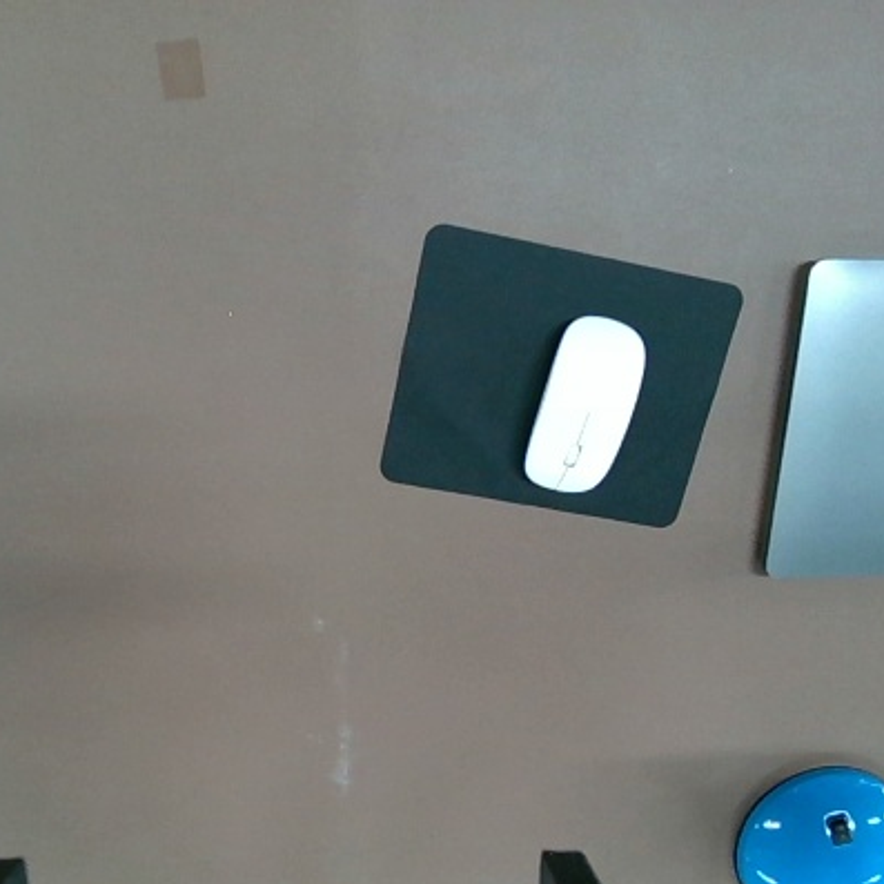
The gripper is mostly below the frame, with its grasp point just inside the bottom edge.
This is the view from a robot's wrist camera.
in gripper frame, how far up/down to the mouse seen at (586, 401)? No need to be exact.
Up by 12 cm.
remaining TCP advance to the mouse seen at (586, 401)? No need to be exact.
39 cm.
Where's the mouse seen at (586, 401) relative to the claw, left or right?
Right.
